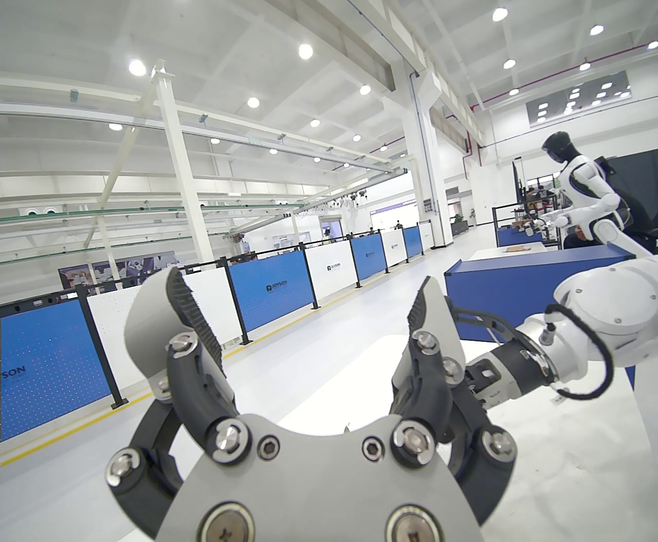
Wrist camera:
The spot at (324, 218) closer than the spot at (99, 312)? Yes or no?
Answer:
No.
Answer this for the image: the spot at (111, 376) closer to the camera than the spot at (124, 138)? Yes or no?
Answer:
Yes.
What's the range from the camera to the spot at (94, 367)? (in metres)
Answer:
1.97 metres.
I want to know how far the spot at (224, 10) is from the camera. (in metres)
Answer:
3.68 metres.
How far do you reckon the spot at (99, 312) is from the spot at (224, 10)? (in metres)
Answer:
4.97 metres.
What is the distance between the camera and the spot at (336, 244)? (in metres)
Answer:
4.62 metres.
